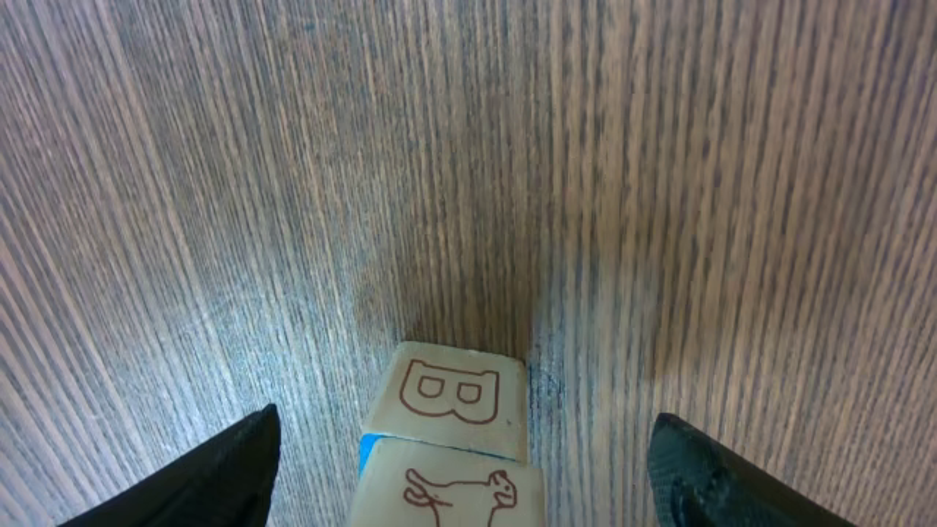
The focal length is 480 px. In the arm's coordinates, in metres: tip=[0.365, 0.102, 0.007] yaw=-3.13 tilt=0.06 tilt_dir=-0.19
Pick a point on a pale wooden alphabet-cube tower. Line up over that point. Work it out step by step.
Pale wooden alphabet-cube tower: at (447, 476)
Where the gripper would land: (463, 436)
Offset right in the picture ≈ -0.001 m
Offset up in the picture ≈ 0.007 m (as if seen from straight overhead; perspective puts the point's pixel below the landing spot)
Picture right, in the arm's axes = (cos(yaw), sin(yaw)) = (cos(-3.13), sin(-3.13)) = (-1.000, -0.012)
Picture up, in the arm's axes = (-sin(yaw), cos(yaw)) = (0.012, -1.000)
Move = offset right × picture right + offset up × picture up = -0.001 × (-1.000, -0.012) + 0.007 × (0.012, -1.000) = (0.001, -0.007) m
Target = tip + move = (0.365, 0.102) + (0.001, -0.007) = (0.366, 0.095) m
Length of the move = √(0.001² + (-0.007)²) = 0.007 m
Lined up before moving (within 0.02 m)? 0.007 < 0.02, so yes
